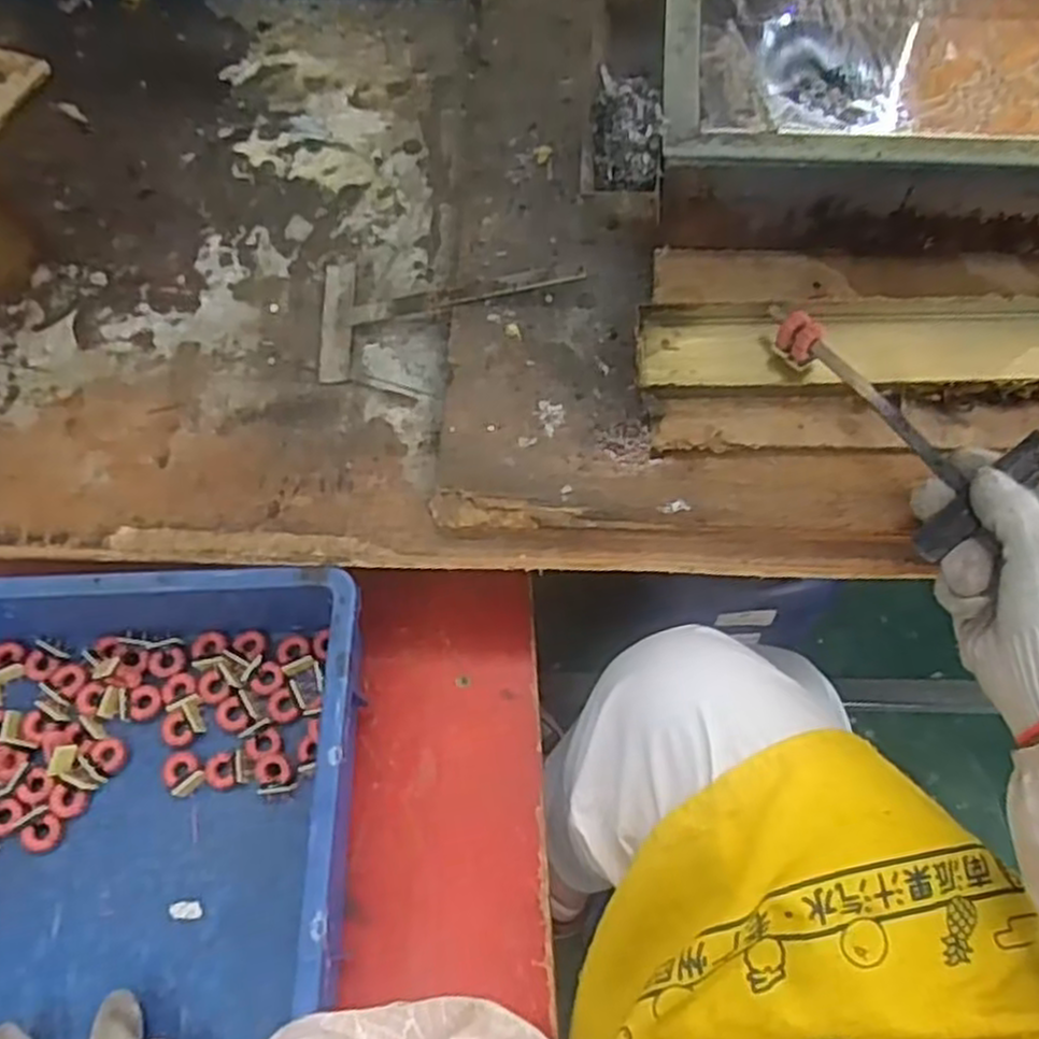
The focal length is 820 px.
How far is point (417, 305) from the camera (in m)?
0.522
